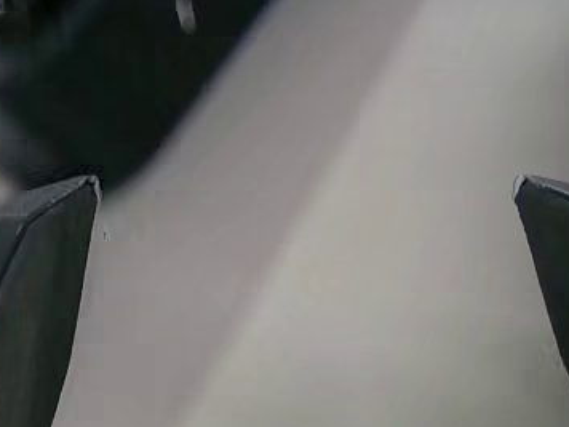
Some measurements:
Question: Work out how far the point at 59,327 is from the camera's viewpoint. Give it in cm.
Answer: 8.5 cm, roughly.

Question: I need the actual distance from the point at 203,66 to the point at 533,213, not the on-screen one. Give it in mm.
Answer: Best guess: 317 mm.

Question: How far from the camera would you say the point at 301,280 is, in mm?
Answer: About 228 mm.

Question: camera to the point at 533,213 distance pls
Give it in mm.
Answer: About 102 mm from the camera.

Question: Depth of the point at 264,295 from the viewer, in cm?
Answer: 23.4 cm or so.

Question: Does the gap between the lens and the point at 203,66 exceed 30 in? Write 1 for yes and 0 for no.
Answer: 0

